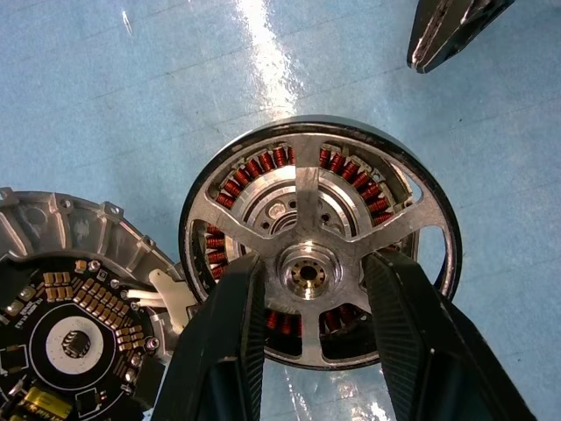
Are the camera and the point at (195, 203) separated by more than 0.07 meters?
yes
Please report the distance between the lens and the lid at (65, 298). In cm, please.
Its depth is about 10.4 centimeters.
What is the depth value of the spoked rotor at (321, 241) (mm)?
Roughly 96 millimeters.
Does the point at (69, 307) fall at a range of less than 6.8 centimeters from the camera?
no
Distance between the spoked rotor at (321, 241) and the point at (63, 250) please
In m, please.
It comes to 0.078 meters.
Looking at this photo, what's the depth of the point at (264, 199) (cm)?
The depth is 10.4 centimeters.
